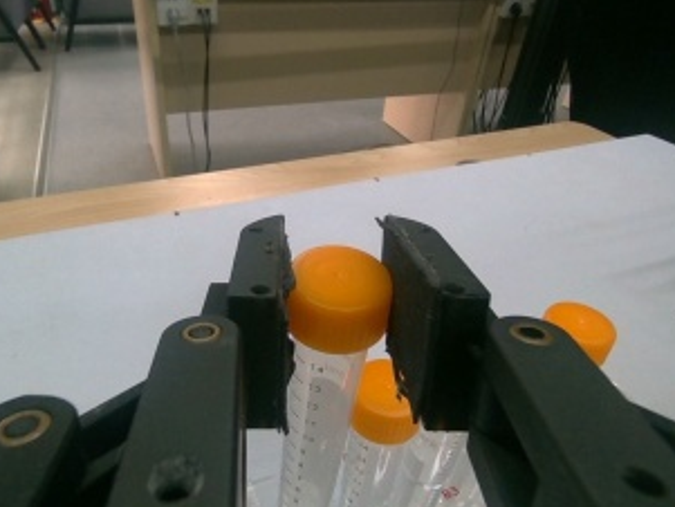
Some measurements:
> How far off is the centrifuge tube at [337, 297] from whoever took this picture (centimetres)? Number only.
9.9
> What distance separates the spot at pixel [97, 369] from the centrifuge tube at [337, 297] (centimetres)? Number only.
22.7
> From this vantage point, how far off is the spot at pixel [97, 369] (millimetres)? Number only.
269
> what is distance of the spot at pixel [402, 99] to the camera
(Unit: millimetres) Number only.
2300
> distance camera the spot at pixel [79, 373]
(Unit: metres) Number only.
0.265
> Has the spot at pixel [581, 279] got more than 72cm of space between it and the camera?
No.
